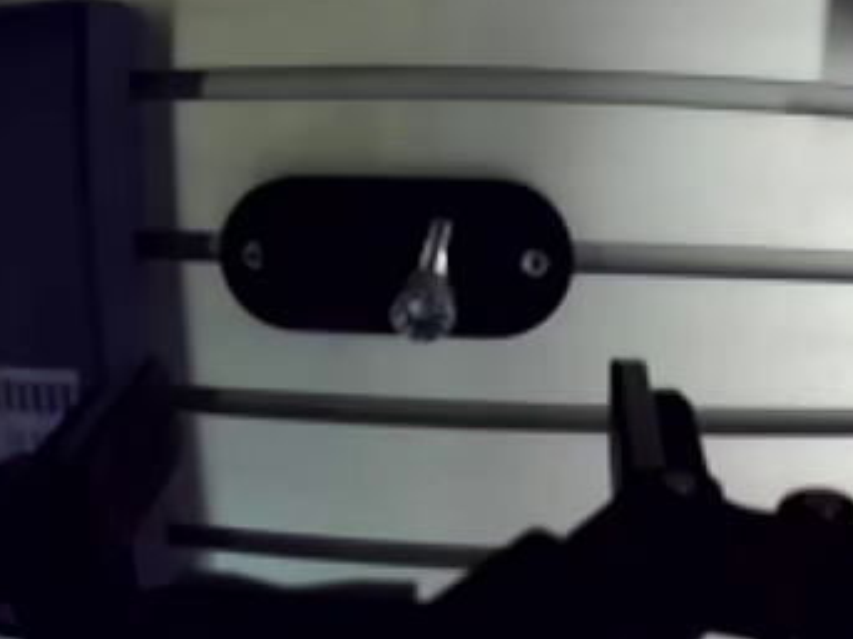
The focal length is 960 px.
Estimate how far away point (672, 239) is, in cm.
28.1
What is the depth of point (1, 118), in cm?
26.7
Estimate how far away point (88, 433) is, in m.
0.139
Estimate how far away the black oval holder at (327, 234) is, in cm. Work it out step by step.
Physical size ~ 10.5 cm
Edges: (219, 252), (572, 260)
Size in pixels = sqrt((572 - 219)**2 + (260 - 252)**2) = 353 px
Depth = focal length * physical size / size in pixels = 960 * 10.5 / 353 = 28.6 cm
